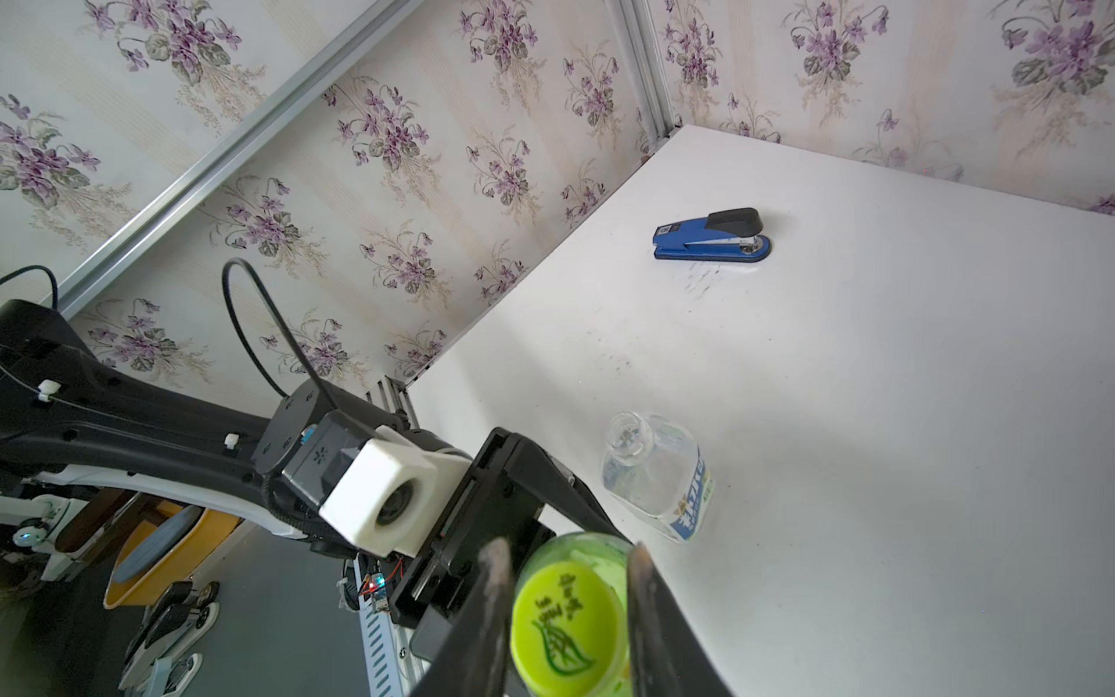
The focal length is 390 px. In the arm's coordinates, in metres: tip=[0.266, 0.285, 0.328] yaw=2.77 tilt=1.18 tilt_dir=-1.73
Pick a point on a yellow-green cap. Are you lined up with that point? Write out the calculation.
Yellow-green cap: pixel (567, 615)
Going straight down, the gripper lands at: (583, 578)
Offset right in the picture: about -0.003 m
Offset up in the picture: about -0.008 m
Picture right, in the arm's axes = (cos(yaw), sin(yaw)) = (cos(2.77), sin(2.77)) = (-0.932, 0.363)
Picture up, in the arm's axes = (-sin(yaw), cos(yaw)) = (-0.363, -0.932)
Move = offset right * picture right + offset up * picture up = -0.003 * (-0.932, 0.363) + (-0.008) * (-0.363, -0.932) = (0.006, 0.006) m
New position = tip + move = (0.266, 0.285) + (0.006, 0.006) = (0.272, 0.291) m
Distance to move = sqrt(0.006^2 + 0.006^2) = 0.008 m
Lined up (within 0.02 m)? 0.008 < 0.02, so yes
